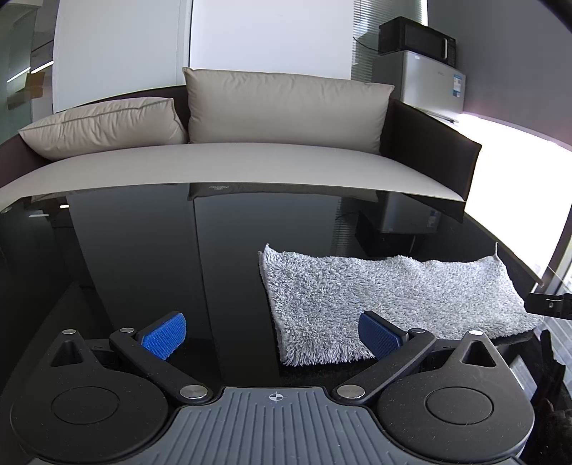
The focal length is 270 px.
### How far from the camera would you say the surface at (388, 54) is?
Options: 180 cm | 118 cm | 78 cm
118 cm

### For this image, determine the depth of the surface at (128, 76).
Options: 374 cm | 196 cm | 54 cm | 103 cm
103 cm

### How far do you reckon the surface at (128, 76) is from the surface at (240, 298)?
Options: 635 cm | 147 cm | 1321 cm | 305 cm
147 cm

